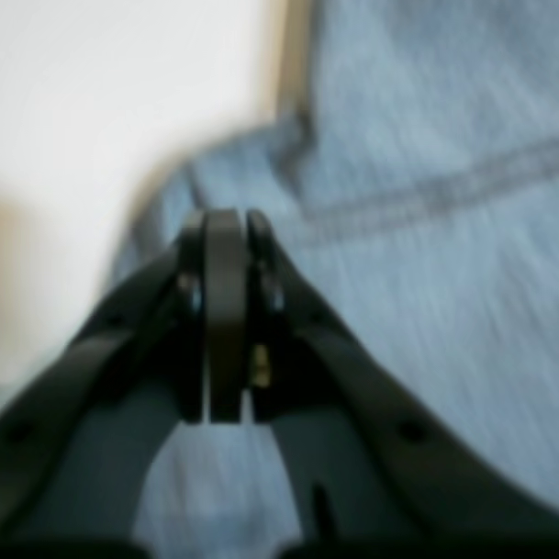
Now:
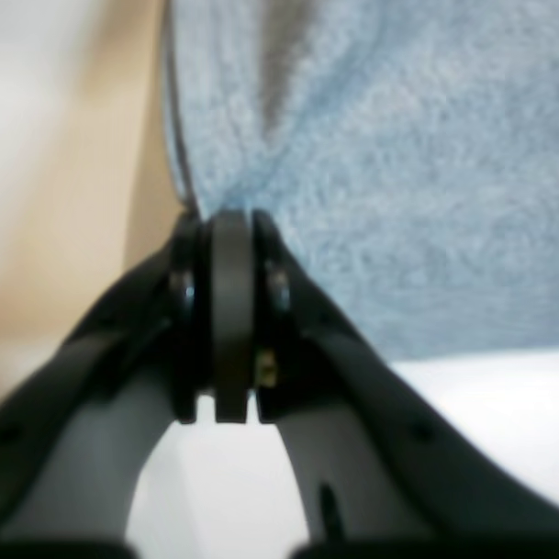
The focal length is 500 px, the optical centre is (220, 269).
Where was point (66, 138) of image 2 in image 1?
[147, 16]
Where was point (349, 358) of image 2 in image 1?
on the gripper
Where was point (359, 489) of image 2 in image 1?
on the gripper
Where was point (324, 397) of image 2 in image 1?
on the gripper
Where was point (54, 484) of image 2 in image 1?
on the gripper
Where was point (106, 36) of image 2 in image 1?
out of view
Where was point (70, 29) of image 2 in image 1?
out of view
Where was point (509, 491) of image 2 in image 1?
on the gripper
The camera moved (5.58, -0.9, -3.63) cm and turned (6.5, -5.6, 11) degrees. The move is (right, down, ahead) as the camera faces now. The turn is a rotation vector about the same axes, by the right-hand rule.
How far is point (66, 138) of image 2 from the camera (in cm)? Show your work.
Same point in image 1: (147, 16)
Lens distortion: small
Without the rotation = (147, 16) rotated by (-6.5, 5.6, -11) degrees = (160, 99)
Disparity in x = 160 - 66 = 94 px
Pixels from centre = 160 - 220 = -60 px
Depth = (focal length * move right - pixels from centre * move ahead) / disparity = (500 * 5.58 - (-60) * (-3.63)) / 94 = (2790 - 217.8) / 94 = 2572.2 / 94 = 27.4 cm
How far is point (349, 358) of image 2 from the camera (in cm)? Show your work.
Same point in image 1: it moves with the camera, so can't triangulate
Estimated depth ≈ 7.8 cm
